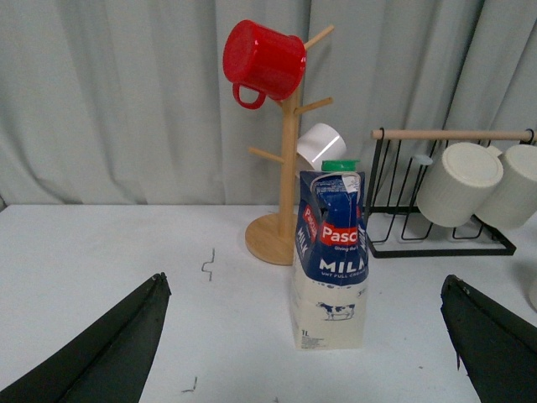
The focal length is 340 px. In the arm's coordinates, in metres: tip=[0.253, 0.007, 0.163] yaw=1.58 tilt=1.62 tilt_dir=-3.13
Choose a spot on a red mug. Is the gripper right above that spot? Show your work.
Red mug: at (266, 56)
Where the gripper would land: below the image
Gap right in the image ≈ -0.012 m
Gap up in the image ≈ 0.293 m
Image right, in the arm's axes = (cos(yaw), sin(yaw)) = (cos(1.58), sin(1.58)) = (-0.009, 1.000)
Image up, in the arm's axes = (-sin(yaw), cos(yaw)) = (-1.000, -0.009)
Move = gap right × image right + gap up × image up = -0.012 × (-0.009, 1.000) + 0.293 × (-1.000, -0.009) = (-0.293, -0.015) m
Target = tip + move = (0.253, 0.007) + (-0.293, -0.015) = (-0.040, -0.008) m
Length of the move = √((-0.293)² + (-0.015)²) = 0.293 m
Lined up (within 0.02 m)? 0.293 ≥ 0.02, so no
